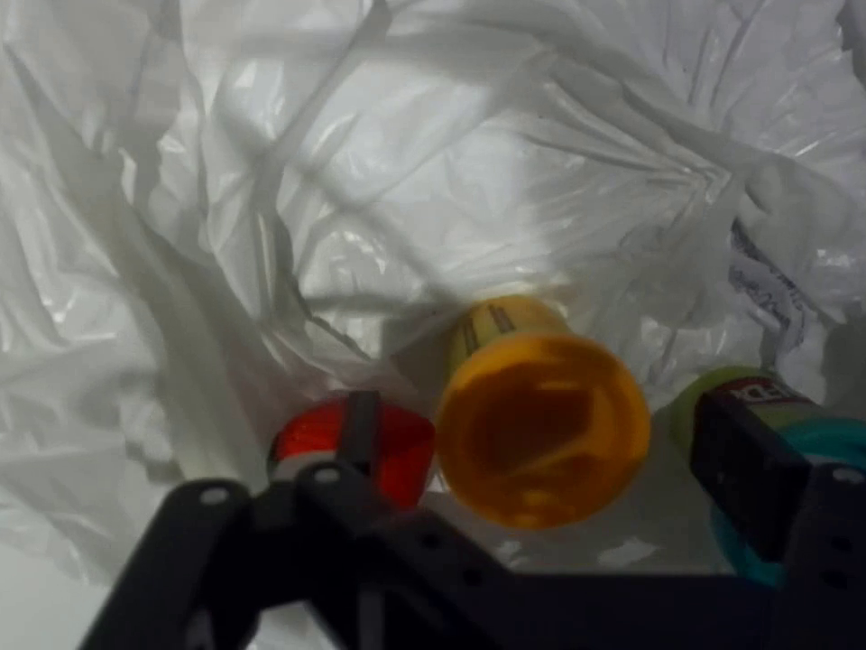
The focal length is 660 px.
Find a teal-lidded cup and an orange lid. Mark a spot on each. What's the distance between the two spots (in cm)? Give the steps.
Teal-lidded cup: at (861, 450), depth ~ 15.9 cm
Orange lid: at (541, 433), depth ~ 15.7 cm
Difference across the image ~ 7.7 cm
Depth difference = 15.9 - 15.7 = 0.2 cm
Total distance = sqrt(difference across the image**2 + depth difference**2) = sqrt(7.7**2 + 0.2**2) = 7.7 cm
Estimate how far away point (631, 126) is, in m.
0.178
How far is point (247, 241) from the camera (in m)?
0.173
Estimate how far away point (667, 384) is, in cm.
20.8
